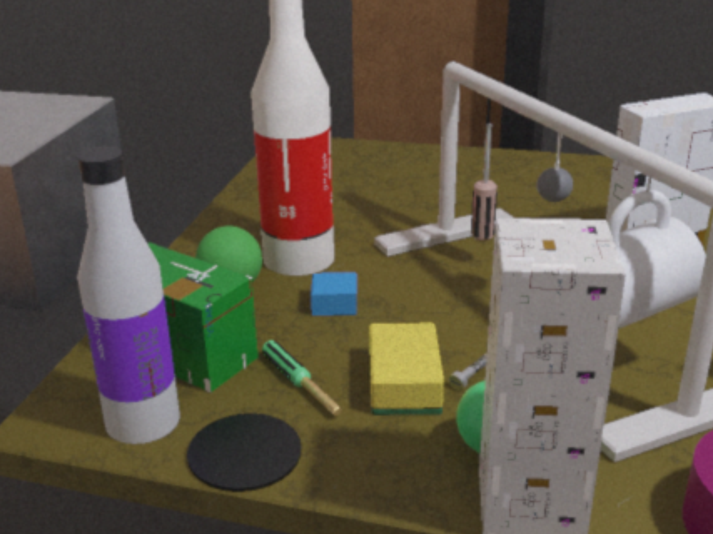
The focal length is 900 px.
Report the depth difference of the surface at [356, 39] with respect to the box at pixel [546, 376]. -> Approximately 1656mm.
Report the depth difference of the ball at pixel [555, 184] with respect to the coaster at pixel [244, 453]. -> Approximately 107mm.
Report the depth difference of the surface at [364, 309] with respect to the surface at [374, 511]. -> Approximately 241mm.
Report the depth difference of the bottle at pixel [293, 139] with respect to the surface at [152, 321]. -> Approximately 204mm.
Report the depth difference of the surface at [476, 151] with respect to the surface at [637, 236]. -> Approximately 521mm.
Tell me how far into the scene the surface at [406, 354] sits, measured from the camera. -> Approximately 744mm.
